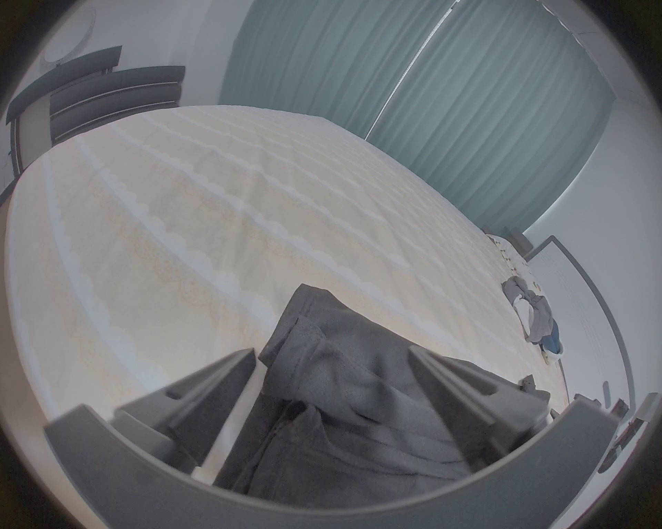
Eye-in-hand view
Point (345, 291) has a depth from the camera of 16.1 cm.
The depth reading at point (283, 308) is 12.4 cm.
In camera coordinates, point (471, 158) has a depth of 107.8 cm.
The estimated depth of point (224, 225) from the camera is 14.4 cm.
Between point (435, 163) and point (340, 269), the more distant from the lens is point (435, 163).
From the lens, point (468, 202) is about 129.1 cm away.
